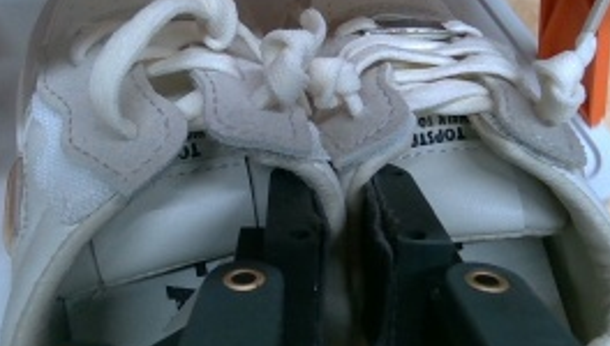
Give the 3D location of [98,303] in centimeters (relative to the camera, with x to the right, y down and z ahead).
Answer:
(-3.9, 2.5, 9.3)

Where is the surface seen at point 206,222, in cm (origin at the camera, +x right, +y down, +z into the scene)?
(-1.9, 1.0, 9.6)

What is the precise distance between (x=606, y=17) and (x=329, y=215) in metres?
0.149

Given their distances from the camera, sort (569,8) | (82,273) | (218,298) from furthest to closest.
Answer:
(569,8) > (82,273) > (218,298)

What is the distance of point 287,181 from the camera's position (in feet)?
0.309

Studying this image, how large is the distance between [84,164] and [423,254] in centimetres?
5.8

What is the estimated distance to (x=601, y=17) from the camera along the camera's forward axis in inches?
7.01

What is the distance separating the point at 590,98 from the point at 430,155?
118 millimetres

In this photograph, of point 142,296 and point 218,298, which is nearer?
point 218,298

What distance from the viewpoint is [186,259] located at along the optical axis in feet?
0.308

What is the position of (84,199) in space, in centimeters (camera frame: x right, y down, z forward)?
(-3.7, 0.4, 8.2)

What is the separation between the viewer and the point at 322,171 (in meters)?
0.092

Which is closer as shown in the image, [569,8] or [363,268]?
[363,268]

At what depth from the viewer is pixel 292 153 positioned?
90 millimetres

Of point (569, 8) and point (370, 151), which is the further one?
point (569, 8)

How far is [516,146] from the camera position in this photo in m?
0.102

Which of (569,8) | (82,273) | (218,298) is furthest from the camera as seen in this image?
(569,8)

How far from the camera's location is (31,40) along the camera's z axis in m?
0.198

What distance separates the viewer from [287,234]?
7.8 centimetres

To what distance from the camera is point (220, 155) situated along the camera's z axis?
0.100 metres

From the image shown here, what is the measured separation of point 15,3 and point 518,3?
0.242m

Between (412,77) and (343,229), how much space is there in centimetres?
3.9

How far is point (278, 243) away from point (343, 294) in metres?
0.023
